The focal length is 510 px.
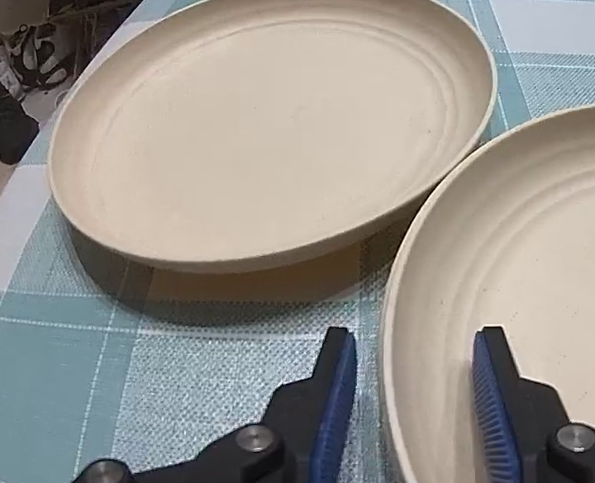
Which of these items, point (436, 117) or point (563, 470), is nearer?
point (563, 470)

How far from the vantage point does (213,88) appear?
24.2 centimetres

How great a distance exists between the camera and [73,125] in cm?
21.9

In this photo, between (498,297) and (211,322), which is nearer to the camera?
(498,297)

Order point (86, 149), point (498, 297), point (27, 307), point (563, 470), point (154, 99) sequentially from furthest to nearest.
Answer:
point (154, 99) → point (86, 149) → point (27, 307) → point (498, 297) → point (563, 470)

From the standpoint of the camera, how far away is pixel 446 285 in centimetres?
13.8

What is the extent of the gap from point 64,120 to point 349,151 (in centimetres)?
13.2

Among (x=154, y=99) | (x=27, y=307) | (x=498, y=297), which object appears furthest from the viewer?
(x=154, y=99)

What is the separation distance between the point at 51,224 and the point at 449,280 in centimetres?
17.2

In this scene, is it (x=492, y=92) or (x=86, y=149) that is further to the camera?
(x=86, y=149)

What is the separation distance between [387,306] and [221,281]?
0.072 meters

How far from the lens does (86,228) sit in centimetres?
16.6

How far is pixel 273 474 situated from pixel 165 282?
0.114 m

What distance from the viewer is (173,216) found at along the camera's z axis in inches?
7.66

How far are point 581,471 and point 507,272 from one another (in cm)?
8.7

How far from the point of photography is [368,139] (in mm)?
201

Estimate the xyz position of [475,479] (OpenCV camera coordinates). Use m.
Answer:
(0.041, 0.060, 0.111)

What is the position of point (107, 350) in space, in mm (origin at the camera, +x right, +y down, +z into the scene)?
(-67, 38, 166)

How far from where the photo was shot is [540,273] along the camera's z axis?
0.461 ft

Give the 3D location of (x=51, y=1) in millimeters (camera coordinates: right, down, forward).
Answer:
(-630, -551, 1032)

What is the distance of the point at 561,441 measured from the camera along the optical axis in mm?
69

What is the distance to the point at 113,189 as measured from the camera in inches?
8.11

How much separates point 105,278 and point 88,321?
1.9 centimetres
